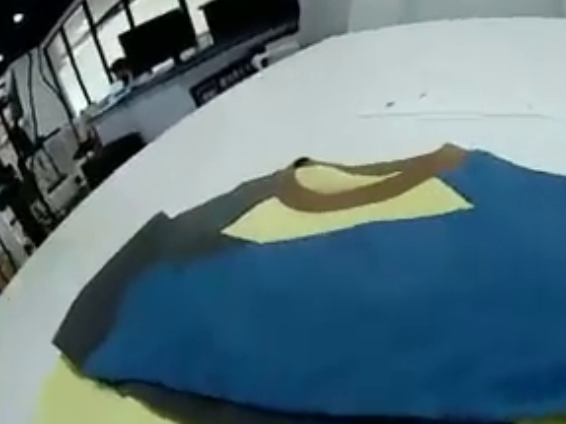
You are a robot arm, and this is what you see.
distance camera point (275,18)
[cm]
285.3 centimeters
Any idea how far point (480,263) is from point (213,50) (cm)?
256.1 centimeters
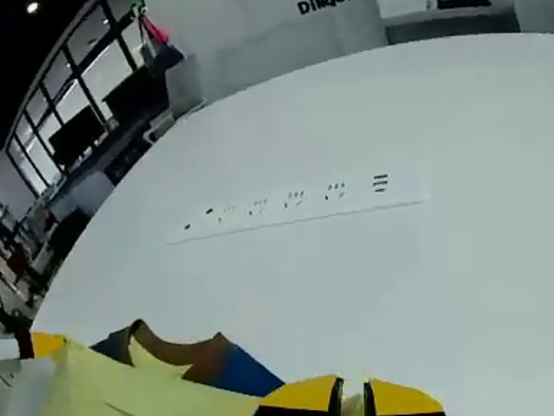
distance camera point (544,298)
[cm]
11.5 centimeters
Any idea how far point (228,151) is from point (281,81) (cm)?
36.6 centimeters
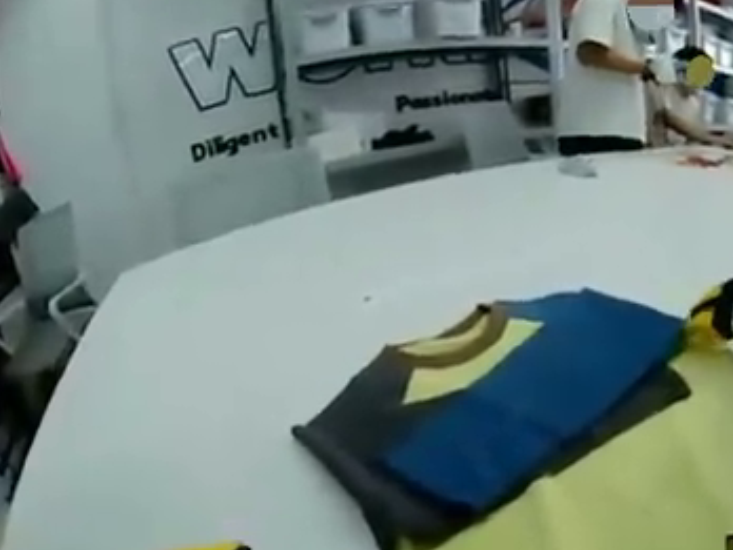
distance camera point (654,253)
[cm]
54.1 centimeters
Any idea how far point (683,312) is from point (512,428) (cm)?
26.4 centimeters
